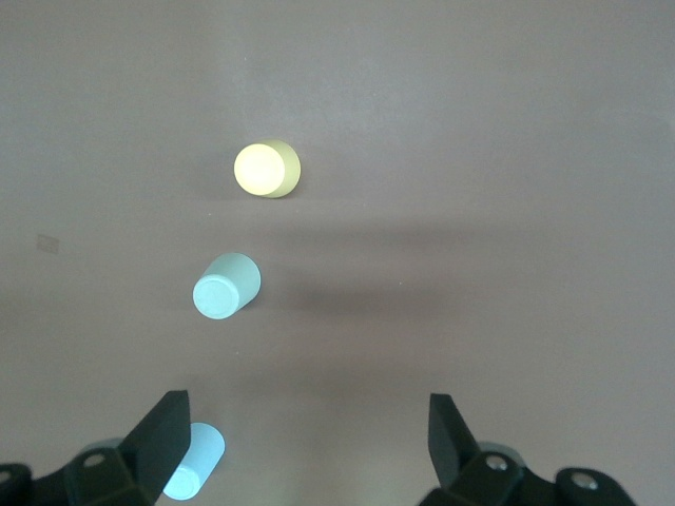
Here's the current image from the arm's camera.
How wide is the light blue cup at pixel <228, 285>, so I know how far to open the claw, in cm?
6.5

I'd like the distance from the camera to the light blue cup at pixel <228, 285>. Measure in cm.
48.4

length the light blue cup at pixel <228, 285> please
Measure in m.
0.099

